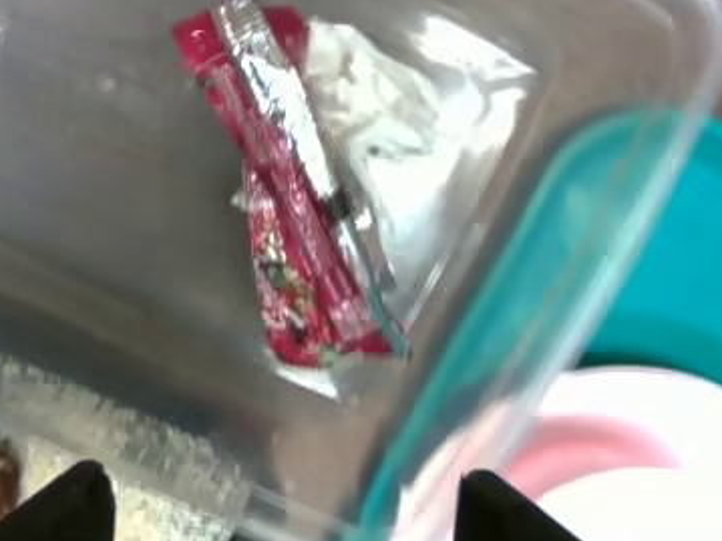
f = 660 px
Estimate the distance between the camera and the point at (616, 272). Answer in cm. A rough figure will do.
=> 29 centimeters
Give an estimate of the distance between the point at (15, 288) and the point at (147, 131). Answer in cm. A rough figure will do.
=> 9 centimeters
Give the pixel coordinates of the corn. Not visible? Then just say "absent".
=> absent
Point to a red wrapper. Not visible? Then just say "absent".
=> (296, 246)
